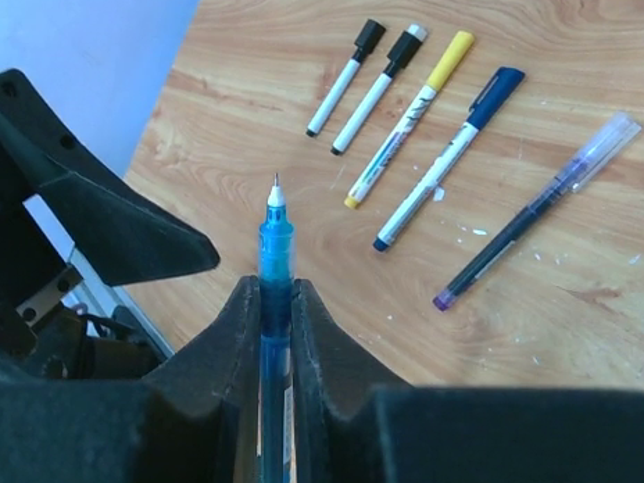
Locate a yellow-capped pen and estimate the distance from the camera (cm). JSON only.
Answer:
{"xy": [404, 121], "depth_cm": 37.7}

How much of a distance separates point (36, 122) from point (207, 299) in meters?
0.309

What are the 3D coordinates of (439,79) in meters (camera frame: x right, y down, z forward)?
(0.079, -0.110, 0.367)

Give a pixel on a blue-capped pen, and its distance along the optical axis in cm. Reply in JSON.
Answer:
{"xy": [443, 161], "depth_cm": 34.6}

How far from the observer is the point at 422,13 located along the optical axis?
0.404 metres

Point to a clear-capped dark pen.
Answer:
(536, 213)

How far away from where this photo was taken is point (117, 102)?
2.357 ft

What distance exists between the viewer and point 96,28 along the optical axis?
2.201ft

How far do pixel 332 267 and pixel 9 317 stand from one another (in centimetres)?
23.6

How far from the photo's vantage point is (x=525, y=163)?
1.040 feet

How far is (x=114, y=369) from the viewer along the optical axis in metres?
0.487

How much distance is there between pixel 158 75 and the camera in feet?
2.430

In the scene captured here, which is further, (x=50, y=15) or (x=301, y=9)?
(x=50, y=15)

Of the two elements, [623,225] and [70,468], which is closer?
[70,468]

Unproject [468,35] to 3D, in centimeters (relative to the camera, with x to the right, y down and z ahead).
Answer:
(9.6, -13.6, 35.8)

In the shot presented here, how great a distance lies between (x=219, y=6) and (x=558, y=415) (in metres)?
0.691

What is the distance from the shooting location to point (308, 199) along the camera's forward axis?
1.435ft

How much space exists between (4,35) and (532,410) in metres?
0.746

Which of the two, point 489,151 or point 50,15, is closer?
point 489,151

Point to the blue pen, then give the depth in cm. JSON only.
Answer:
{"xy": [275, 254], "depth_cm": 13.6}

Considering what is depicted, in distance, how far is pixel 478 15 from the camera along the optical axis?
367 mm
